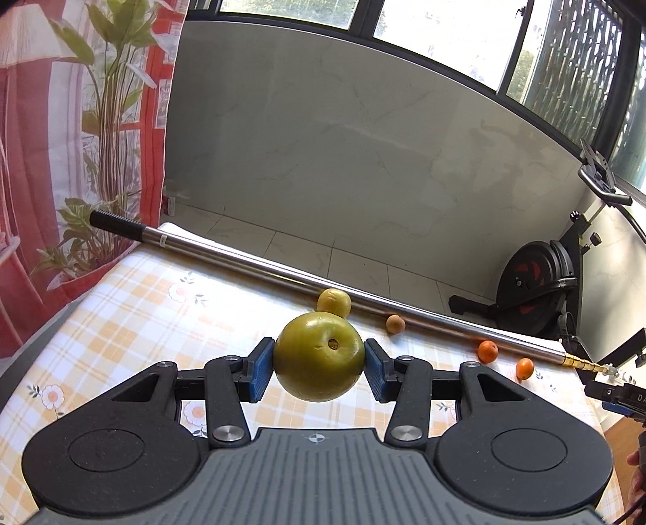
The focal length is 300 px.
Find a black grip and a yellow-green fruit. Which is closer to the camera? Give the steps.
Black grip: at (106, 221), depth ≈ 41.7 cm
Yellow-green fruit: at (319, 354), depth ≈ 12.6 cm
Comparison: 12.6 < 41.7
Closer: yellow-green fruit
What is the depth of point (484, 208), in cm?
128.2
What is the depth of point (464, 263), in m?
1.462
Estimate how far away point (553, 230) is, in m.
1.259
